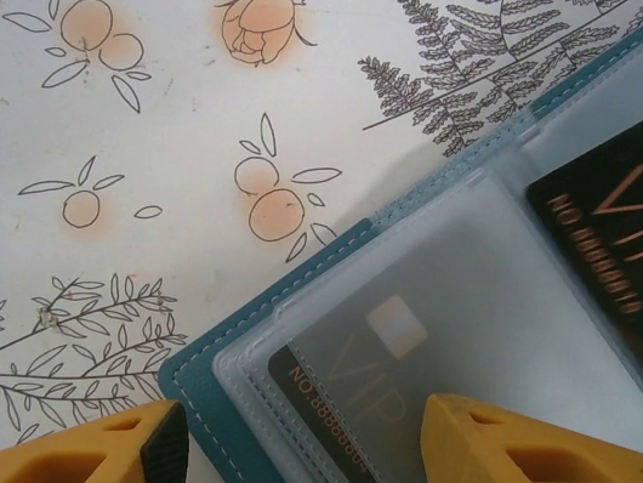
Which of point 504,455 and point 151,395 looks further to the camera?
point 151,395

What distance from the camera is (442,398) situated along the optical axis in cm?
8.9

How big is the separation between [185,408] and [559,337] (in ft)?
0.250

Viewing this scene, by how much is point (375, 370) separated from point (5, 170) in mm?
91

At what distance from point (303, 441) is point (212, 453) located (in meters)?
0.020

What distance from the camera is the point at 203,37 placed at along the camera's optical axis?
10.8 centimetres

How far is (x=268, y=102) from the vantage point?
0.109m

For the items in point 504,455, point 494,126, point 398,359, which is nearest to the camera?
point 504,455

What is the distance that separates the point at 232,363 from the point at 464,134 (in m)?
0.074

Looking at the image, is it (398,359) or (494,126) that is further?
(494,126)

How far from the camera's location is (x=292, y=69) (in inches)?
4.33

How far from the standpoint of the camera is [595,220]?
0.287ft

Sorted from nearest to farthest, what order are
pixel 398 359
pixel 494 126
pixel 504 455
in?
pixel 504 455, pixel 398 359, pixel 494 126

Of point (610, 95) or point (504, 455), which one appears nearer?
point (504, 455)

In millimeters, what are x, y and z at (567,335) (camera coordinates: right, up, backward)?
(47, -18, -93)

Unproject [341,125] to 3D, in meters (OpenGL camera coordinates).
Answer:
(0.004, 0.027, -0.110)

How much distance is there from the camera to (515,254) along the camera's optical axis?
93mm

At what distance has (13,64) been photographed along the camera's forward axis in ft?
0.337

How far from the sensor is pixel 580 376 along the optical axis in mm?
93

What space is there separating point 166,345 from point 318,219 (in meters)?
0.044

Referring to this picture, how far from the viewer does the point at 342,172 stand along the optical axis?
110 millimetres

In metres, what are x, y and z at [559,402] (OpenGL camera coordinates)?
(0.045, -0.031, -0.093)
